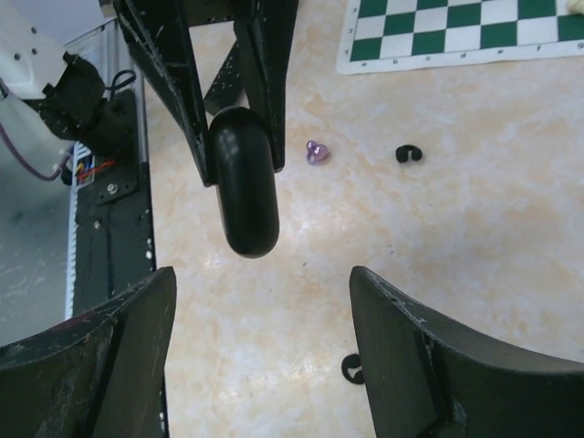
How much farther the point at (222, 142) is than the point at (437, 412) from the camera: 0.079 m.
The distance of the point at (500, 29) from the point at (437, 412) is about 0.502 m.
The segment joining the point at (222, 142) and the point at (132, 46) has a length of 0.071 m.
